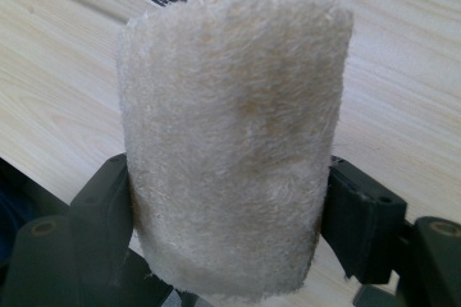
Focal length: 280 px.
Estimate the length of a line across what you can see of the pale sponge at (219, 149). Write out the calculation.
Physical size ≈ 5.2 cm
Edge pixels: (127, 149), (331, 149)
Size in the image = 331 - 127 = 204 px
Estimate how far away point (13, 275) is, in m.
0.053
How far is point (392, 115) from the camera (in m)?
0.185
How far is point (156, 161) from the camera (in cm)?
7.0
